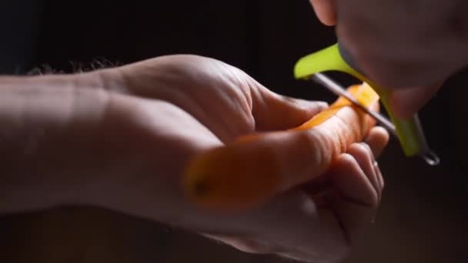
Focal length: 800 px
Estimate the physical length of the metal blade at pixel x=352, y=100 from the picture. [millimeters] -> Roughly 61 mm at its longest.
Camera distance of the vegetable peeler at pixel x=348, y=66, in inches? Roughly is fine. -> 17 in from the camera.
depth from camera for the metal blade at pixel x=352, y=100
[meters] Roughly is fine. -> It's about 0.46 m away.
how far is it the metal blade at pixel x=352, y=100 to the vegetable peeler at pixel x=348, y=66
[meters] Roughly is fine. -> Best guess: 0.04 m.
